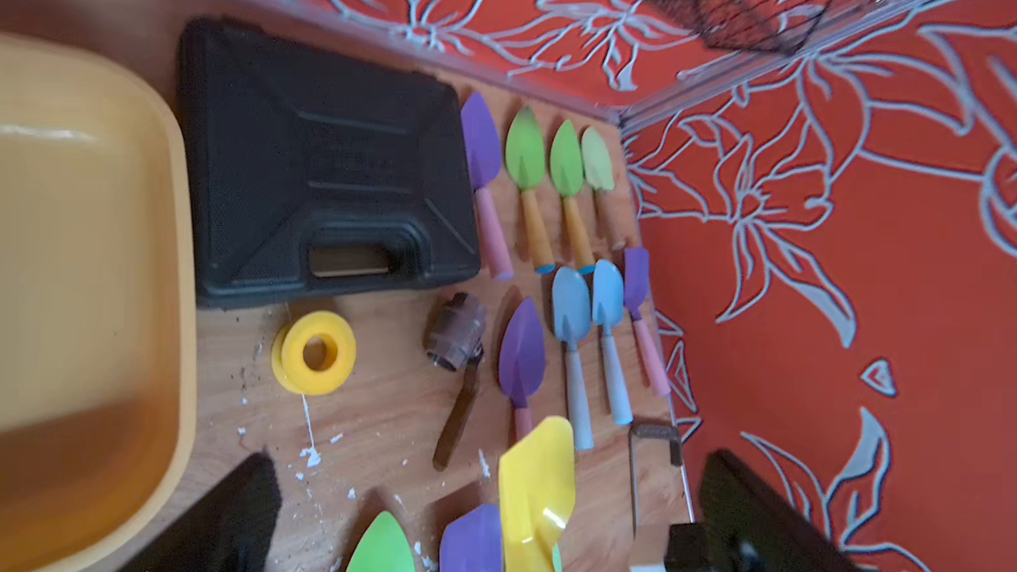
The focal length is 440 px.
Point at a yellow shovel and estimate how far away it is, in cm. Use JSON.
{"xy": [538, 464], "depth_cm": 30.5}
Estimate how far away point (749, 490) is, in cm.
8.0
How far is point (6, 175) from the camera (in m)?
0.261
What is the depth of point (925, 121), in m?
0.540
